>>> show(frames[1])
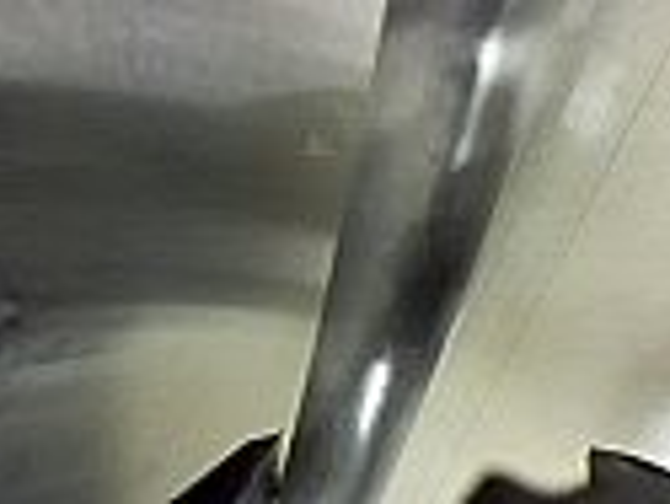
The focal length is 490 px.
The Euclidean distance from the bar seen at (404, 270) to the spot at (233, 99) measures 15.3 centimeters.
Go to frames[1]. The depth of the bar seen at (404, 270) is 10.8 centimeters.
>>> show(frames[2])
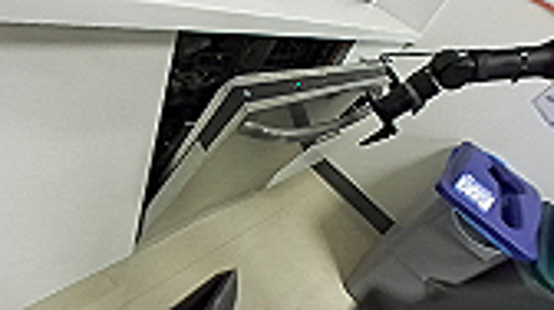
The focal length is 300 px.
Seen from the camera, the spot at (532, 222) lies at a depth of 84.1 centimeters.
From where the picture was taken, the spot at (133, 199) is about 73.2 centimeters away.
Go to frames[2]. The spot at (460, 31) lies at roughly 116.7 centimeters from the camera.
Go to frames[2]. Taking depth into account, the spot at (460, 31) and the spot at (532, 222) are 75.0 centimeters apart.
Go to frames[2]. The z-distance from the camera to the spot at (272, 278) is 116.4 centimeters.
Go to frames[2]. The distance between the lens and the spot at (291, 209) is 147.7 centimeters.
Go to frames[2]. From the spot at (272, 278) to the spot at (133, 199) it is 66.0 centimeters.
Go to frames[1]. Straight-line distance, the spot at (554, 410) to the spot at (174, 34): 91.2 centimeters.
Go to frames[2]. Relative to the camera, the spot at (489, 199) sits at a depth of 83.3 centimeters.
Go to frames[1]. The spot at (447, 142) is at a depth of 9.4 centimeters.
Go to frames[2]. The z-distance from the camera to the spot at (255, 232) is 129.0 centimeters.
